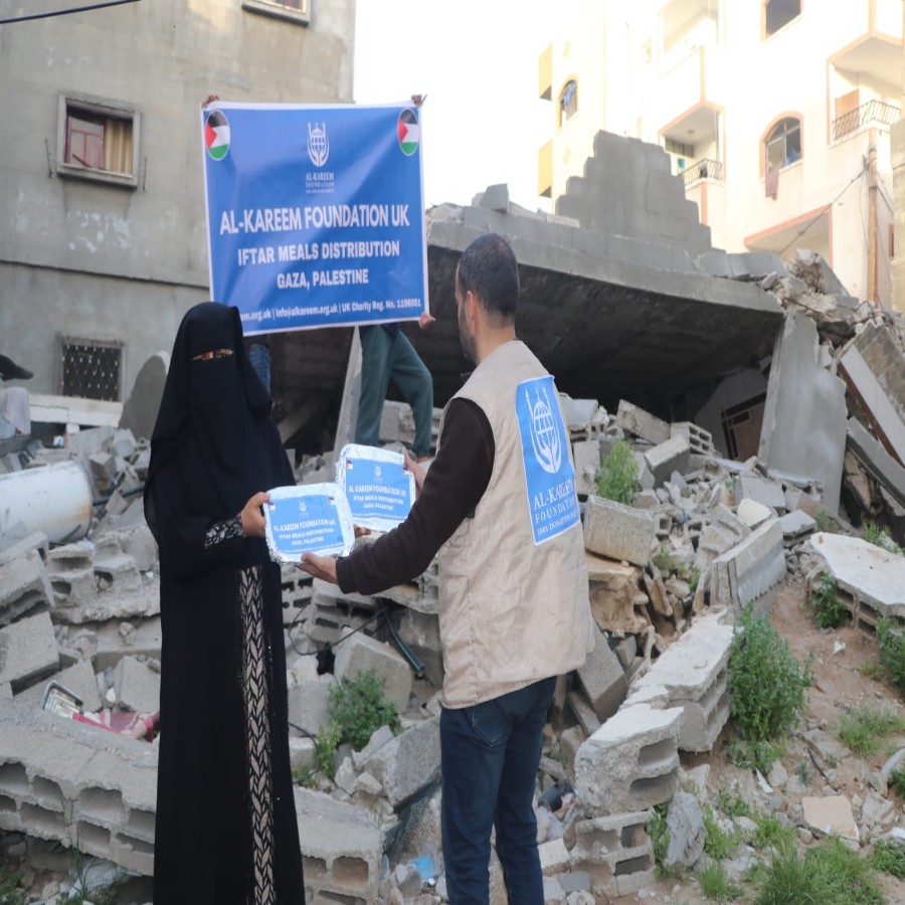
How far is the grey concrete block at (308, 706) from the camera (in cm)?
409.0
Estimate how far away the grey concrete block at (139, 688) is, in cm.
441.4
